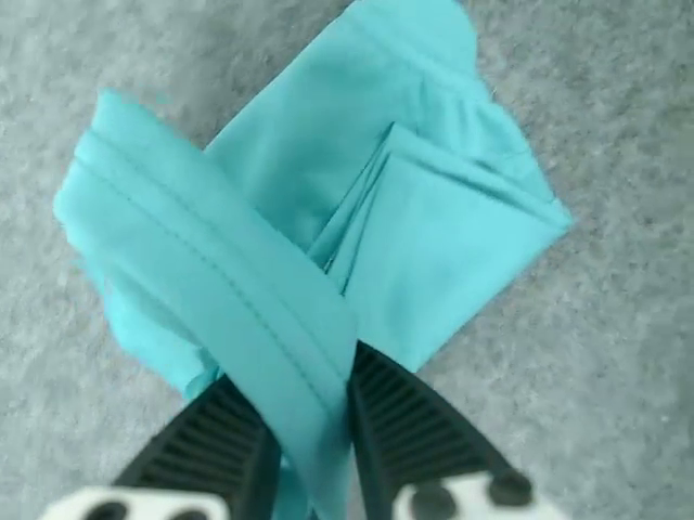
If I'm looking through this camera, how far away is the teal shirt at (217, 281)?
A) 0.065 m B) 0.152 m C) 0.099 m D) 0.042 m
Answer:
C
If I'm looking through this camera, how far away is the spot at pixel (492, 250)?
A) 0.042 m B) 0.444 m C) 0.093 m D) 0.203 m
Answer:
D
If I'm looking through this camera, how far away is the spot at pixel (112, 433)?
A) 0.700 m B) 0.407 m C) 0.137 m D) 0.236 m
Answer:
D
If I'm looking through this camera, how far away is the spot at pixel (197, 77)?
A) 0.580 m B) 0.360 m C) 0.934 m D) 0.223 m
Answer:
D
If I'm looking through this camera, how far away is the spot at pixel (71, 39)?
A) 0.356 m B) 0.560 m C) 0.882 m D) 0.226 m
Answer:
D
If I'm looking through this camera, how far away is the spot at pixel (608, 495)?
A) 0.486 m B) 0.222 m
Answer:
B
